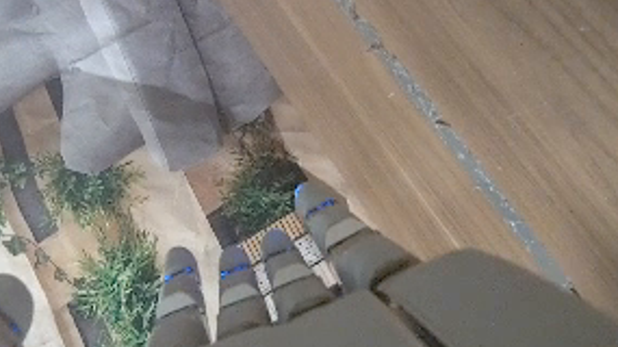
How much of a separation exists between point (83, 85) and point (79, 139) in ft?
0.267

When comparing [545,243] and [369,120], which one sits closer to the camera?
[545,243]

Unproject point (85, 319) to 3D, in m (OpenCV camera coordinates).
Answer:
(-0.246, 0.148, 0.491)

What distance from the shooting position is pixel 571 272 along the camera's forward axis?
27.4 cm

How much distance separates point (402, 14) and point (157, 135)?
0.351 metres

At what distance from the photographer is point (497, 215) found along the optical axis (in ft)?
1.011

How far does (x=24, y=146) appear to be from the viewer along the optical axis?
53.9 cm

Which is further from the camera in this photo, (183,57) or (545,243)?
(183,57)

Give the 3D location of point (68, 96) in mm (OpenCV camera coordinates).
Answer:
(-305, -90, 576)

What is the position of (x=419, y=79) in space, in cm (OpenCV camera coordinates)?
(5.9, -4.8, 29.7)

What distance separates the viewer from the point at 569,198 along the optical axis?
24.2 centimetres

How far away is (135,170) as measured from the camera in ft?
1.720

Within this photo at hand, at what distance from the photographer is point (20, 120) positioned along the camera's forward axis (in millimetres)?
561

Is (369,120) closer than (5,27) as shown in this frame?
Yes

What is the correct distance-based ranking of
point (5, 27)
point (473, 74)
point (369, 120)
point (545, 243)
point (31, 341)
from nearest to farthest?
point (473, 74)
point (545, 243)
point (369, 120)
point (31, 341)
point (5, 27)

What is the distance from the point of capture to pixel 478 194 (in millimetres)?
312

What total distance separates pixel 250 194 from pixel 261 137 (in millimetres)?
64

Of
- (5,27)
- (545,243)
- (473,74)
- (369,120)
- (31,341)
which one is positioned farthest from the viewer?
(5,27)

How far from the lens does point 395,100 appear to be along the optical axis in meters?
0.338

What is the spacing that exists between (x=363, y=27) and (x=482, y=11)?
0.107 m

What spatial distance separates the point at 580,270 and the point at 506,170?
0.057m

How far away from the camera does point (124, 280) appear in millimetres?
500

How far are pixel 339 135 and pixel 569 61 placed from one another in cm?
28.9
